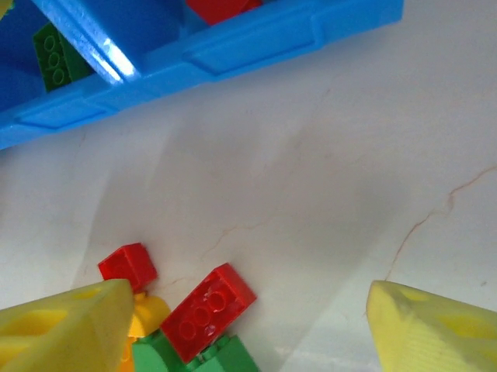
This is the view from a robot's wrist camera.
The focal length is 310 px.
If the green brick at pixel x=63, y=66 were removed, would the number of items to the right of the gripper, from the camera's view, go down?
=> no
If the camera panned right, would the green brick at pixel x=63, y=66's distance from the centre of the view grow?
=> yes
